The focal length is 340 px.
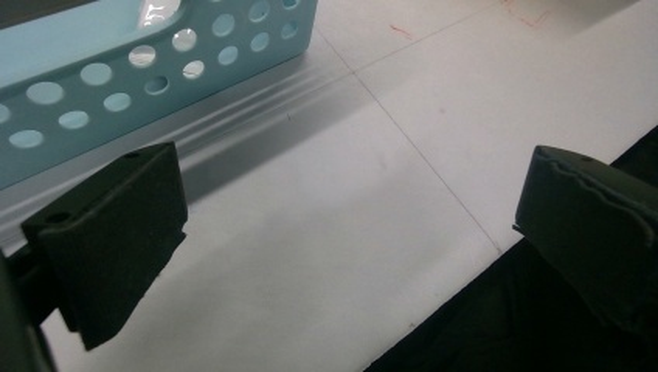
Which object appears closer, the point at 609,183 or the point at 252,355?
the point at 609,183

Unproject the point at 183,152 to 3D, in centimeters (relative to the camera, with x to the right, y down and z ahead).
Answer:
(-6.1, -1.4, 14.1)

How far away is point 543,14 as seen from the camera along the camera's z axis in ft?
0.679

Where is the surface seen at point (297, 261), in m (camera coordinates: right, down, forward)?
(-0.012, 0.029, 0.130)

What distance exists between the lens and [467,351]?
12.5 cm

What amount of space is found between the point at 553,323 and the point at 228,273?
5.06 inches

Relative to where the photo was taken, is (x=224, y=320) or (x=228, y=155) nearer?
(x=224, y=320)

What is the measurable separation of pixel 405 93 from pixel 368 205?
0.212 feet

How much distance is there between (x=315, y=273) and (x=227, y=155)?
0.062 m

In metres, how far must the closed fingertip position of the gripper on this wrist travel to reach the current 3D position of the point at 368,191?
0.041

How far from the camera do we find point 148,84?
0.421 ft

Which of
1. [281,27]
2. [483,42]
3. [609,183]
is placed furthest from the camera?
[483,42]

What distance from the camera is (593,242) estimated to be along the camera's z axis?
6.5 cm

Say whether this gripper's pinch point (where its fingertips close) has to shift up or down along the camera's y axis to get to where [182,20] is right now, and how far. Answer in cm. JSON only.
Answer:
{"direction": "up", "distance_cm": 4.9}

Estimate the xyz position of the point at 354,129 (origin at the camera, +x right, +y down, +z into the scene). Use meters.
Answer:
(0.012, -0.027, 0.158)

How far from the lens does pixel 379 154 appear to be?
154 millimetres

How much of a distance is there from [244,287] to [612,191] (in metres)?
0.110

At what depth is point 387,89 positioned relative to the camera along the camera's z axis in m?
0.169

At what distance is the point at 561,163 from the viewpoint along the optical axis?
7.2 centimetres

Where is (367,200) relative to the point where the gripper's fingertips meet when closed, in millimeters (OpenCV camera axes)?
(12, 11, 37)

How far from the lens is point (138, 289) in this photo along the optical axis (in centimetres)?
6.9

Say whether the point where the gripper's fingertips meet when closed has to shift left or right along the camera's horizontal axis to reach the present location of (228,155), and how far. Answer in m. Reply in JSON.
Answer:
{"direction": "left", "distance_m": 0.047}

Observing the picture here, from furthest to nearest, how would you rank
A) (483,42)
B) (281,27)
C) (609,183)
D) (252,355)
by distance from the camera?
(483,42)
(281,27)
(252,355)
(609,183)

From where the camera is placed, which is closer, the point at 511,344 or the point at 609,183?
the point at 609,183

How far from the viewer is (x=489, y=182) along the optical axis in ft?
0.512

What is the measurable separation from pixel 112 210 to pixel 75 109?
77mm

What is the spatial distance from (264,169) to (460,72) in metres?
0.118
